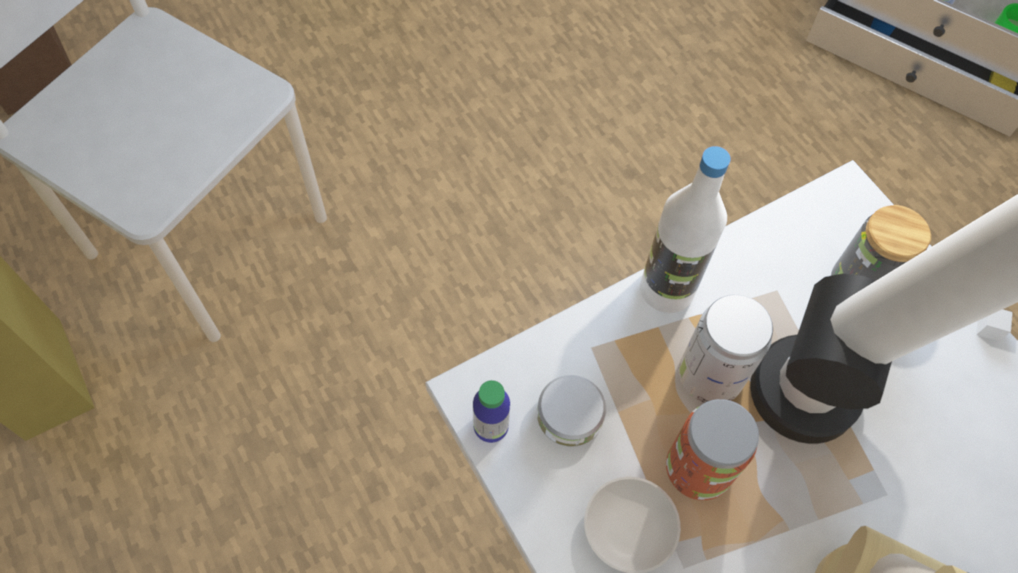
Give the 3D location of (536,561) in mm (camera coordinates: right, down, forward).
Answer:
(32, 323, 1080)

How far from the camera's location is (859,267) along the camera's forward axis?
3.868ft

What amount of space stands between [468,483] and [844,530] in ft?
3.139

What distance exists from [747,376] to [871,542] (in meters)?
0.232

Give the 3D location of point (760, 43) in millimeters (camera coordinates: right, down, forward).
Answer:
(691, -668, 2515)

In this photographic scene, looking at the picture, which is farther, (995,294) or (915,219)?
(915,219)

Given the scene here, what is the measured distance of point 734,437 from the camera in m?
1.012

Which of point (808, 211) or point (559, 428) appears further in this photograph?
point (808, 211)

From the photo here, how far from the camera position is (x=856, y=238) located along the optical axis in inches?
46.38

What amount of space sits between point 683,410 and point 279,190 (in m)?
1.392

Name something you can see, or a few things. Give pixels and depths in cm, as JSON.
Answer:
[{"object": "bottle", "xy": [686, 237], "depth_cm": 107.2}, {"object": "cube", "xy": [995, 325], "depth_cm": 120.7}]

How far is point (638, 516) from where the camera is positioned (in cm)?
110.3

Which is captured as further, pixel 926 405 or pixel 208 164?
pixel 208 164

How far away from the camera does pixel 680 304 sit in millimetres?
1219

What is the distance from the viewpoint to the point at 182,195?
5.555 feet

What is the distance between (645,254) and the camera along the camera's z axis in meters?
2.191

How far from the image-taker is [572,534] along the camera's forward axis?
43.14 inches

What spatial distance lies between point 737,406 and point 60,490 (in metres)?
1.491
